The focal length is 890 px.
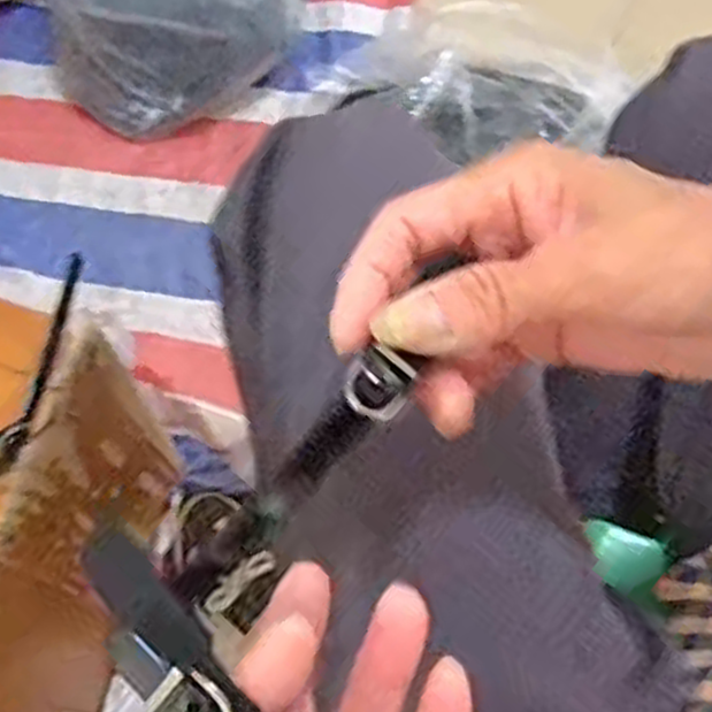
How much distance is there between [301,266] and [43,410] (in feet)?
0.471

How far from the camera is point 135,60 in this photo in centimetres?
76.9

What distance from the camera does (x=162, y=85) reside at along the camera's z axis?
0.785 m

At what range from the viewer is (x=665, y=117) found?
0.539m

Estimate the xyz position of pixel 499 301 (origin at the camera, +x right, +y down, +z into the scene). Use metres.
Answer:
(0.038, -0.015, 0.245)

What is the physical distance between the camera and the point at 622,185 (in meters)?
0.253

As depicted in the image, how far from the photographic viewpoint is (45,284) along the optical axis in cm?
78.7

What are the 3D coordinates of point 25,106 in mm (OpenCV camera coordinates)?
(-326, -246, 837)

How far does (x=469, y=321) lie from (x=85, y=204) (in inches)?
25.64

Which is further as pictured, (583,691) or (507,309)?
(583,691)

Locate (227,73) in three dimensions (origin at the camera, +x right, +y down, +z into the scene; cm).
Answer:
(-11.8, -26.1, 79.5)

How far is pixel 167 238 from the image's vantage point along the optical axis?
0.816 metres

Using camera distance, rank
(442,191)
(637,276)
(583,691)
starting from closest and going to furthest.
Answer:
(637,276)
(442,191)
(583,691)

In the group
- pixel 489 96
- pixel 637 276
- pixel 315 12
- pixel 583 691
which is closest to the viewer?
pixel 637 276

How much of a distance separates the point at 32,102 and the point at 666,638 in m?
0.726

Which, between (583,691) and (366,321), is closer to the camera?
(366,321)

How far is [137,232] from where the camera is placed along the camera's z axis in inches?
31.97

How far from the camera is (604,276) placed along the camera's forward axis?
0.238m

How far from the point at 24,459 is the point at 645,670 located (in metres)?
0.276

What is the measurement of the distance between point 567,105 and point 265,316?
45.2 centimetres

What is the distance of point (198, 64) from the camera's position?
774 mm

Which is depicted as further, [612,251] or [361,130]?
[361,130]

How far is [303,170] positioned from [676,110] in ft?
0.869
